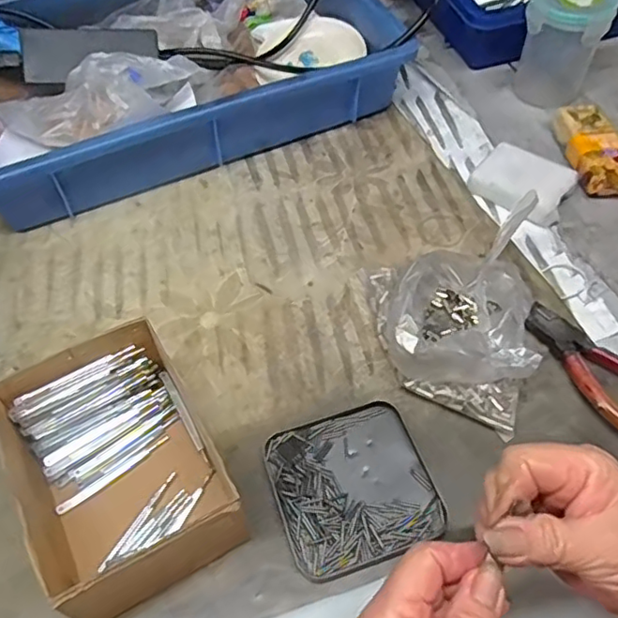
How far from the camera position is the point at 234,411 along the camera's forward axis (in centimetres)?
43.3

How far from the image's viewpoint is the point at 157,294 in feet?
1.629

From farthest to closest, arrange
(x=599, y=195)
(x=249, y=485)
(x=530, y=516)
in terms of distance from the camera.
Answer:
(x=599, y=195) > (x=249, y=485) > (x=530, y=516)

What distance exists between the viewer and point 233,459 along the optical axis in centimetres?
40.9

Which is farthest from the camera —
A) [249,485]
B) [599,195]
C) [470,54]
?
[470,54]

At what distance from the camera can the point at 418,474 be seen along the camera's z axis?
400mm

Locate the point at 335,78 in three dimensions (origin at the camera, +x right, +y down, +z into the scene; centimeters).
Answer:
(2.4, -21.5, 55.7)

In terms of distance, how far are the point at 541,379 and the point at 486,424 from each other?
0.200ft

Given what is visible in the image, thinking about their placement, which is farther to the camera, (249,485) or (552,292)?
(552,292)

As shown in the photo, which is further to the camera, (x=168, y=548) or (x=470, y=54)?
(x=470, y=54)

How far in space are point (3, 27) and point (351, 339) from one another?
463 mm

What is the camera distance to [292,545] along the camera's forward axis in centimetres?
37.2

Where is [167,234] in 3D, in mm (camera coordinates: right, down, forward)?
(-129, -67, 535)

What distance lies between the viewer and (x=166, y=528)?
1.223 feet

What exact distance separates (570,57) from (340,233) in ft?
1.084

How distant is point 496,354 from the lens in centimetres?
40.8

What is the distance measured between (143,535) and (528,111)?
1.803ft

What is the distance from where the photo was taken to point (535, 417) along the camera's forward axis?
1.412 feet

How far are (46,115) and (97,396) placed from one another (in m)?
0.278

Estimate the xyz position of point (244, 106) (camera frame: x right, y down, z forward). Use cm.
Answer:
(-5.8, -18.2, 53.3)

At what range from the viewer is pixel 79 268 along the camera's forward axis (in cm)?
51.5

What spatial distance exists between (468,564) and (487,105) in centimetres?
50.7

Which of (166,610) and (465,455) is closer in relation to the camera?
(166,610)
